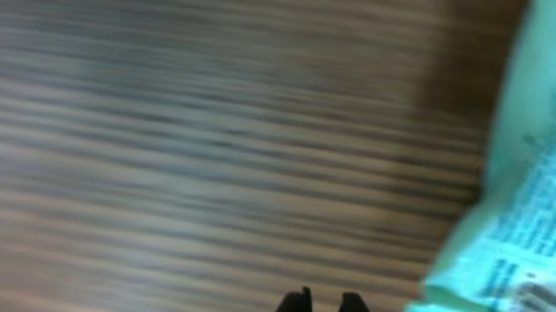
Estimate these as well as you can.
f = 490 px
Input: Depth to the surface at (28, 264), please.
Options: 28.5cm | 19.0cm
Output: 19.0cm
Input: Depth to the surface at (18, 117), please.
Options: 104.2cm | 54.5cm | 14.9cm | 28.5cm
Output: 14.9cm
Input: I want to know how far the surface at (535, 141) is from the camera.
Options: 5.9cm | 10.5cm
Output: 10.5cm
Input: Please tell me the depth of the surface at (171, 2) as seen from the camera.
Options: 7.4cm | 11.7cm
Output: 11.7cm
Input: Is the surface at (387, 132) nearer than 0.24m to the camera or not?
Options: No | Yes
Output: Yes
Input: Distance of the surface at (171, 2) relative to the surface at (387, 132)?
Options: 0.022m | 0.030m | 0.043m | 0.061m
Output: 0.061m
